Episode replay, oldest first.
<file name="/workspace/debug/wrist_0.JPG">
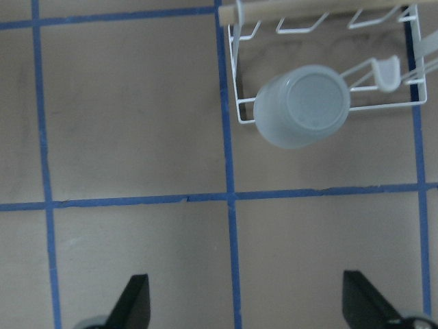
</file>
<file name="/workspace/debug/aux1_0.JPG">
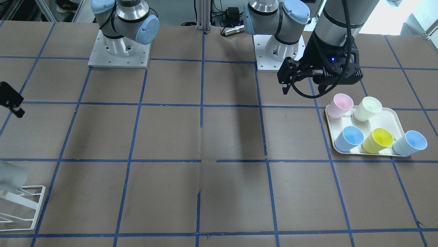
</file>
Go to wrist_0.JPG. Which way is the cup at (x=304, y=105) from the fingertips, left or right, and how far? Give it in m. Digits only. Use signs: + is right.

+0.054

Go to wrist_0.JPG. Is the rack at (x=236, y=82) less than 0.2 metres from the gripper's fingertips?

No.

